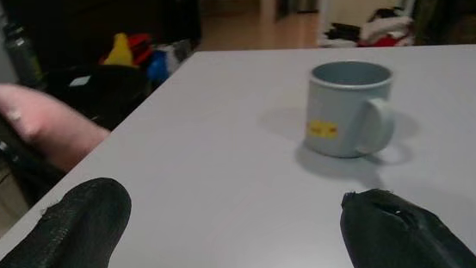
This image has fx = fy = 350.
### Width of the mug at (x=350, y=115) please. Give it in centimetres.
I'd say 7.8 centimetres.

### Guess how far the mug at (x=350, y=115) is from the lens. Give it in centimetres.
That's 33.7 centimetres.

